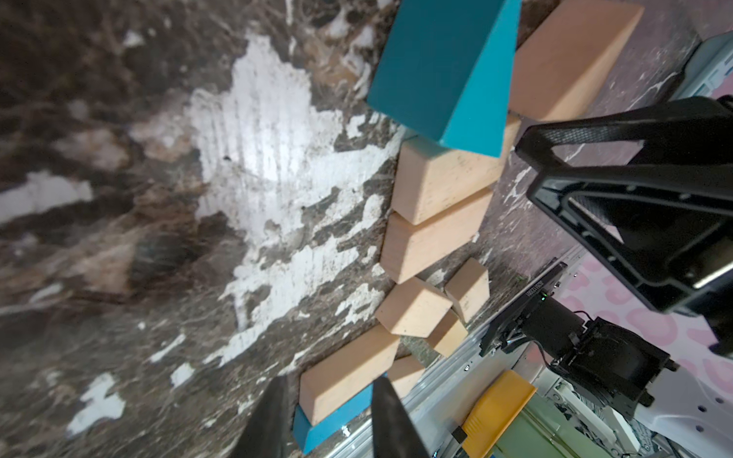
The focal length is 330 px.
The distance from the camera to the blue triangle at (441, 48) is 0.082 metres.
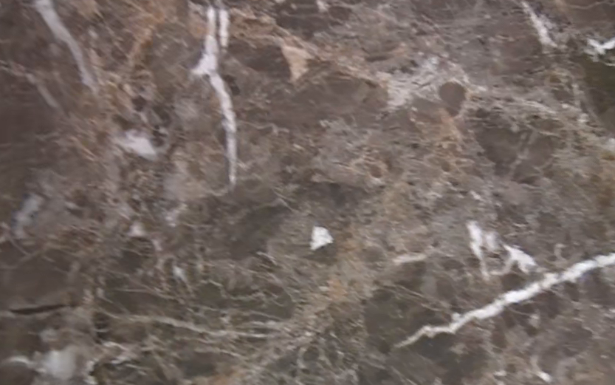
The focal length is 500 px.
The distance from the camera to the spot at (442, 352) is 0.229 metres.
